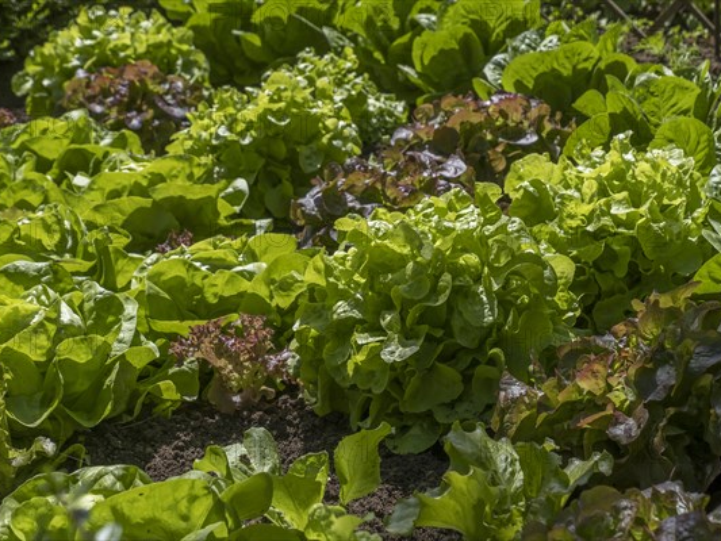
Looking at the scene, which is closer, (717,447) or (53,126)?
(717,447)

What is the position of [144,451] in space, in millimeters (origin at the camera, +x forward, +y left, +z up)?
(3857, 752, -628)

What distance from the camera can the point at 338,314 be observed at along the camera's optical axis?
373 cm

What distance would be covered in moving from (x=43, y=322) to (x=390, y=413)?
1.22m

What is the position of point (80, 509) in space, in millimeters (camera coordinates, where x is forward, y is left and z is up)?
(2543, 642, -548)

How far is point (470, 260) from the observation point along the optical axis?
364 cm

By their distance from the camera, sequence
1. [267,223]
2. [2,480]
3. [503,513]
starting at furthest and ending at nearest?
[267,223] > [2,480] > [503,513]

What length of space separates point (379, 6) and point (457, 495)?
4.07 metres

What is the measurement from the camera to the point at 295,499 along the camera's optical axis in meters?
2.91

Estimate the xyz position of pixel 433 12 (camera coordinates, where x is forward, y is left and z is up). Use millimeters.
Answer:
(6344, -416, 1467)

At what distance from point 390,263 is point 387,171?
4.00 feet

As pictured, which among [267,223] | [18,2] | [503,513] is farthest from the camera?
[18,2]

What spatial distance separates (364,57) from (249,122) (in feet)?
4.44

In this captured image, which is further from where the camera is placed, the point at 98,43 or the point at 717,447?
the point at 98,43

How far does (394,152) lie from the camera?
4941 millimetres

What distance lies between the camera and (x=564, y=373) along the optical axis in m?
3.29

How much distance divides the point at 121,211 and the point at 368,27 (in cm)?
217

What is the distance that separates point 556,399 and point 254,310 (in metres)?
1.42

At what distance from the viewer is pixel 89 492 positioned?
285cm

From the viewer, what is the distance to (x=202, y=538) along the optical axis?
2.60 meters

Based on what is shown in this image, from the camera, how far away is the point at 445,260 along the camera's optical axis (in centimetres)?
366

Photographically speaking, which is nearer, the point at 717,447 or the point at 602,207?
the point at 717,447

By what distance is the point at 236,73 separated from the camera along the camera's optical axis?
699cm
